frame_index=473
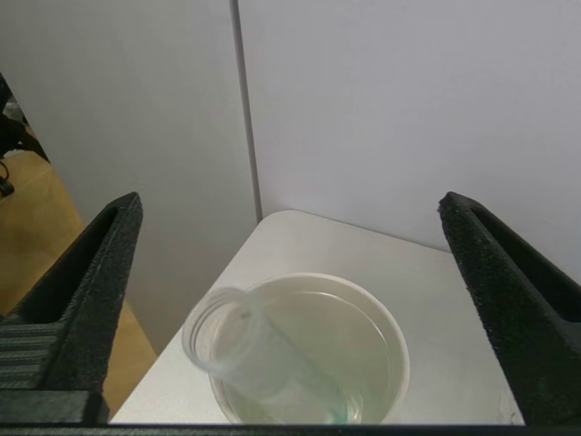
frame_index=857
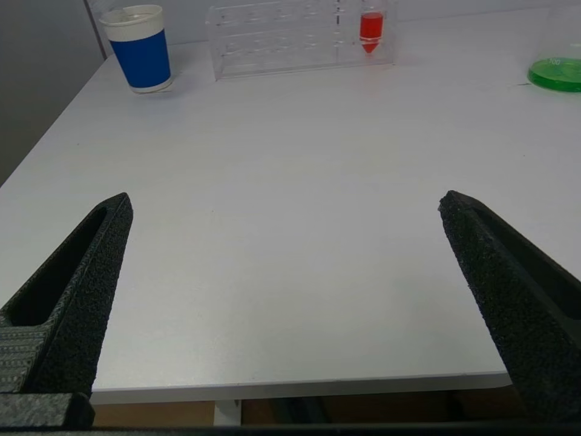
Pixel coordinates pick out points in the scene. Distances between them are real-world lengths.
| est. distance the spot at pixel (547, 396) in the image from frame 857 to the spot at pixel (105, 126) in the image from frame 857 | 47.3 centimetres |
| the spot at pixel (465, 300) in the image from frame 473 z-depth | 28.9 centimetres |
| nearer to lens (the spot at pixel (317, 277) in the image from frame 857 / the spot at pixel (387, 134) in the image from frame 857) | the spot at pixel (317, 277) in the image from frame 857 |
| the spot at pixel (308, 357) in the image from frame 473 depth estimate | 17.2 centimetres |
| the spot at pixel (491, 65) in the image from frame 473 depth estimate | 22.0 centimetres |
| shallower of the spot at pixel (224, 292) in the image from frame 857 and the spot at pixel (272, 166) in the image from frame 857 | the spot at pixel (224, 292) in the image from frame 857 |
